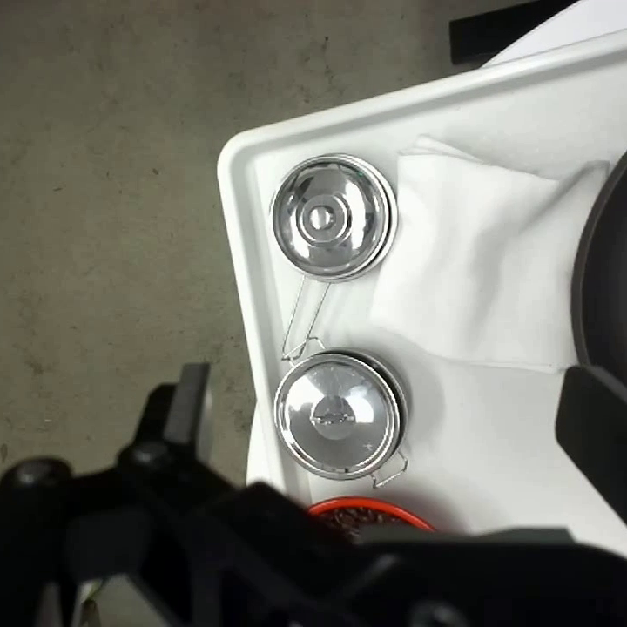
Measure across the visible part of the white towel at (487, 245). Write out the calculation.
True size ≈ 14.6 cm
Edge pixels: (468, 362), (501, 168)
Size in the image = √((501 - 468)² + (362 - 168)²) = 197 px
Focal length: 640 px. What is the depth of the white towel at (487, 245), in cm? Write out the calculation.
Depth = focal length · true size / size in the image = 640 · 14.6 / 197 = 47.4 cm
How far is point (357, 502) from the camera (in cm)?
49.3
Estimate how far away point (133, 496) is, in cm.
11.1
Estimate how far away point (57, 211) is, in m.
1.62
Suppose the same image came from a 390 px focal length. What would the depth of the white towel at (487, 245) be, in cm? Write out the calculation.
Depth = focal length · true size / size in the image = 390 · 14.6 / 197 = 28.9 cm
